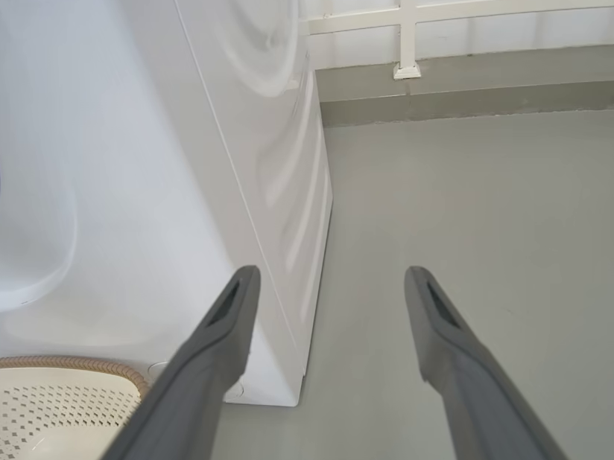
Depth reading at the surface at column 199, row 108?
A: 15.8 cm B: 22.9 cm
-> B
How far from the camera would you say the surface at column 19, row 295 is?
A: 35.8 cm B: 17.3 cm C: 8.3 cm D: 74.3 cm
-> A
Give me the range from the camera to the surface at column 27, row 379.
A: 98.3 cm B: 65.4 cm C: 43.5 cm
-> C
